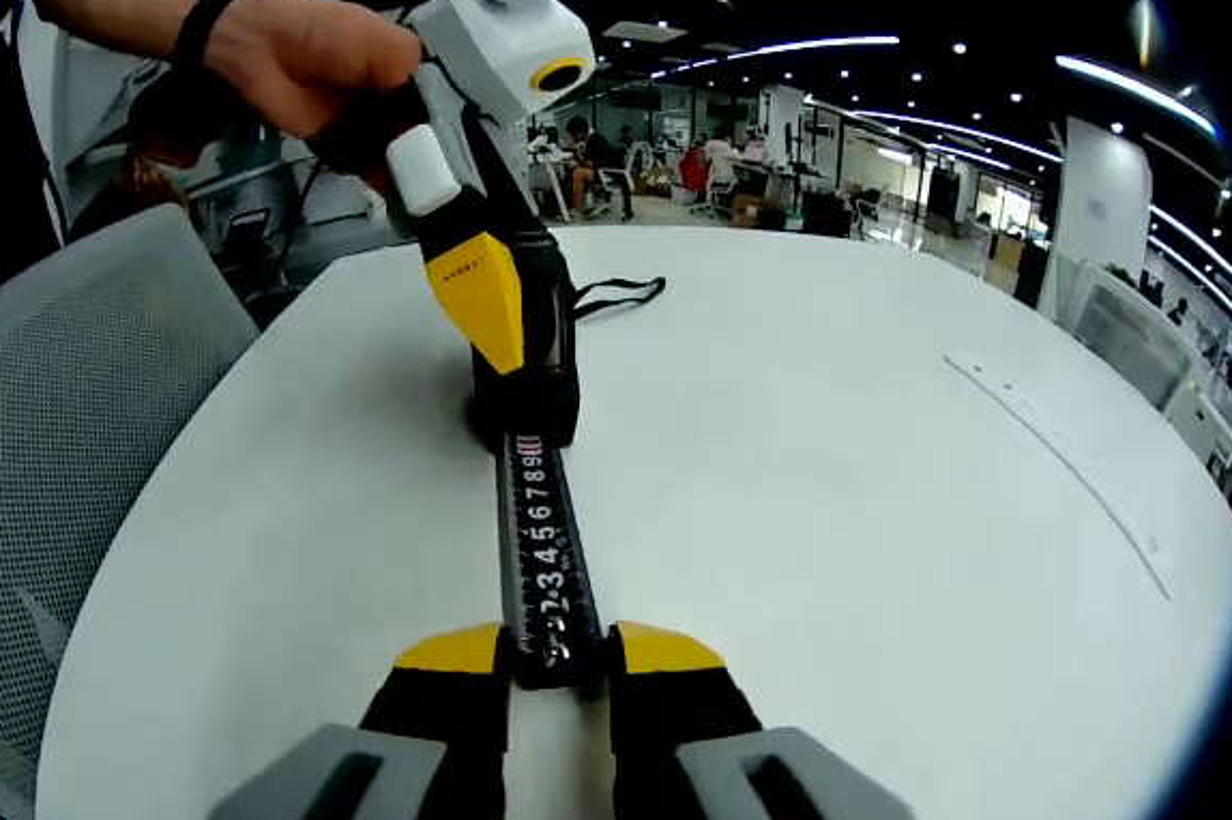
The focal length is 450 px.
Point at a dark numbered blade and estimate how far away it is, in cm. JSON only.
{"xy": [548, 595], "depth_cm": 12.4}
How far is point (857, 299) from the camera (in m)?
0.382
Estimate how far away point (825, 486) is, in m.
0.177
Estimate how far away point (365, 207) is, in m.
1.087
